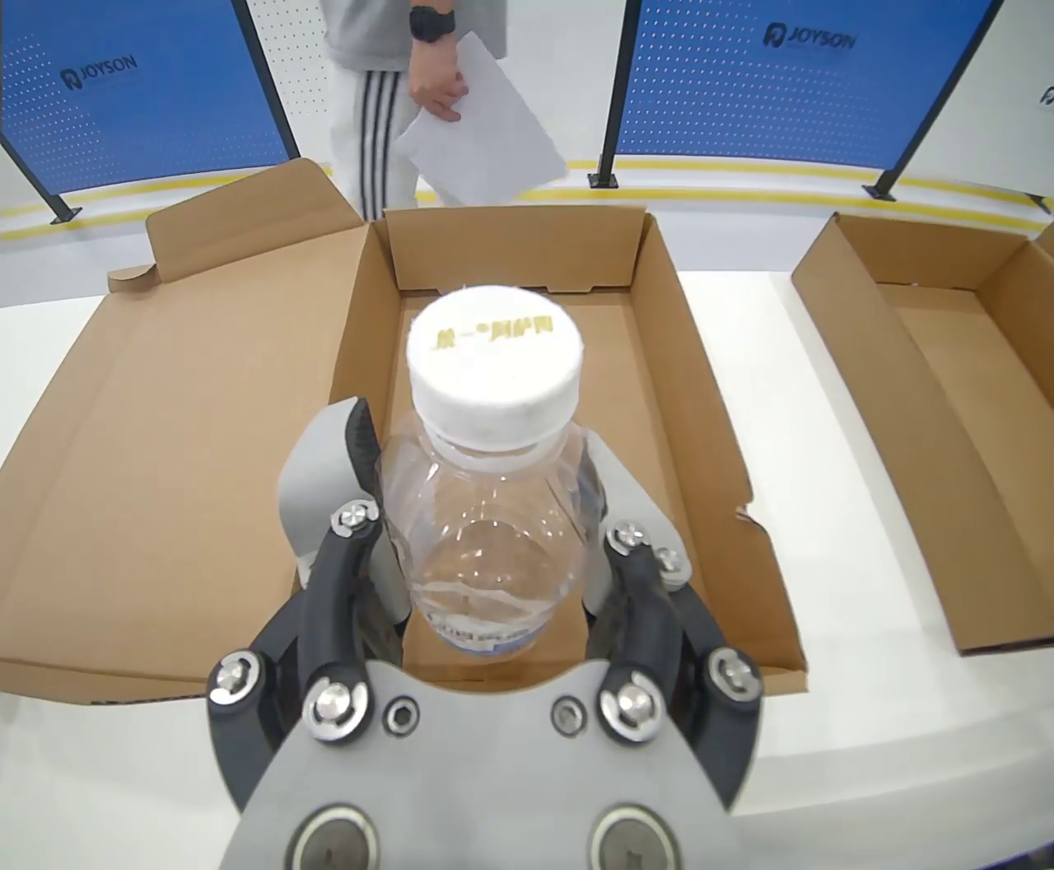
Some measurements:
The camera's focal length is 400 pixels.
quick check: the blue panels seen at (741, 91) or the white cap seen at (494, 362) closer to cam?
=> the white cap
what is distance between the white cap seen at (494, 362) and the blue panels seen at (741, 91)
[mm] A rough figure will do.
=> ~2406mm
How wide do my fingers need to spread to hold the white cap seen at (494, 362) (mm)? A rough figure will do.
=> ~36mm
